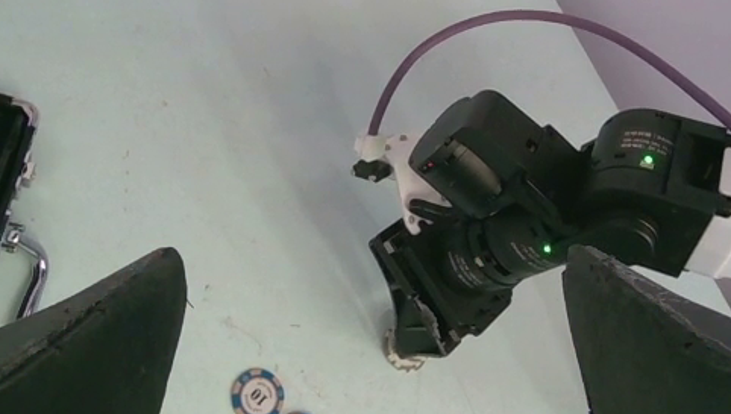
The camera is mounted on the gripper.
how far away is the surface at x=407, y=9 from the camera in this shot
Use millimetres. 731
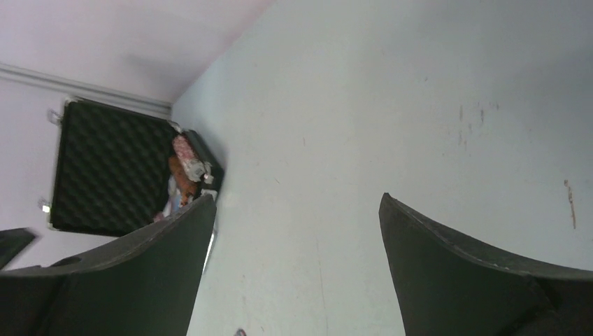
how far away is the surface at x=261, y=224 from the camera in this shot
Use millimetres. 405
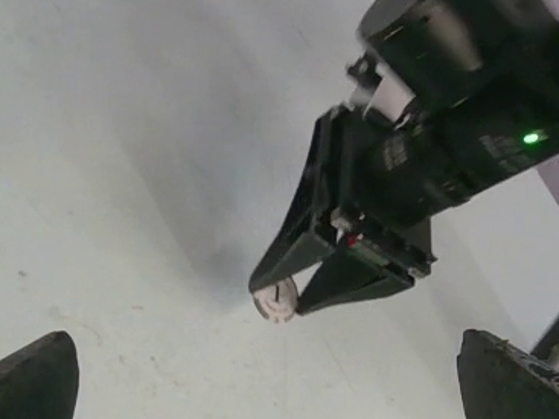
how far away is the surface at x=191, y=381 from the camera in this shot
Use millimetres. 436
